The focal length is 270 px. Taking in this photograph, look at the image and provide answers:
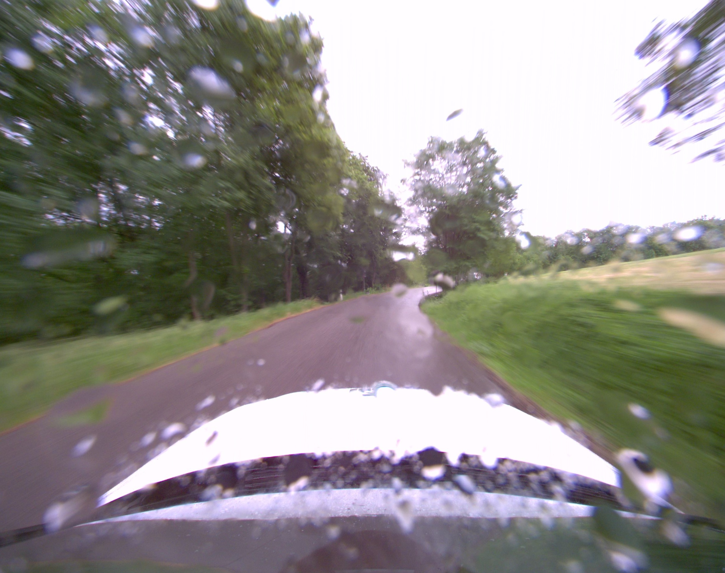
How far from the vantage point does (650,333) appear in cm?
415

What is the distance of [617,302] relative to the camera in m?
5.48

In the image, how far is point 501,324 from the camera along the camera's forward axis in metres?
7.26

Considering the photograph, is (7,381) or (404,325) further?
(404,325)

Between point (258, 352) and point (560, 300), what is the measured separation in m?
6.89

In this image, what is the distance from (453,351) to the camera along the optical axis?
627cm

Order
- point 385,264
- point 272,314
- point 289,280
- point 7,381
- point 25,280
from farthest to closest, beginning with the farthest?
1. point 385,264
2. point 289,280
3. point 272,314
4. point 25,280
5. point 7,381

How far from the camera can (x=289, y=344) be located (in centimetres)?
679

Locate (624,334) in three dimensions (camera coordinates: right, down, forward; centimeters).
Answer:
(395, 76, 418)

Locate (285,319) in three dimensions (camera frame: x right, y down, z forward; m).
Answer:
(-3.61, 1.48, 11.91)

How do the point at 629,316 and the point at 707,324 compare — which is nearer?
the point at 707,324

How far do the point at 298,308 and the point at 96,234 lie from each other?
1981cm

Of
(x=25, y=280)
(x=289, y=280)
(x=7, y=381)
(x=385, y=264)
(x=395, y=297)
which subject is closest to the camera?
(x=7, y=381)

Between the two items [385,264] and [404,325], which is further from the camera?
[385,264]

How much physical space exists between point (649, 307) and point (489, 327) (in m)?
3.15

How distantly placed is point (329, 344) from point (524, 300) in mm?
5350

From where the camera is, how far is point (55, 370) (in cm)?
392

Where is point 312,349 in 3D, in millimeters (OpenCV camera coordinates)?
(-1274, 1482, 6322)

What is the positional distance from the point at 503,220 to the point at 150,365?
21361 mm

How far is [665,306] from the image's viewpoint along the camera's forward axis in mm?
5086

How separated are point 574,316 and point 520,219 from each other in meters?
15.9

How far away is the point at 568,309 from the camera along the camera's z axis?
5.09 metres

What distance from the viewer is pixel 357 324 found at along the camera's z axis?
1000cm
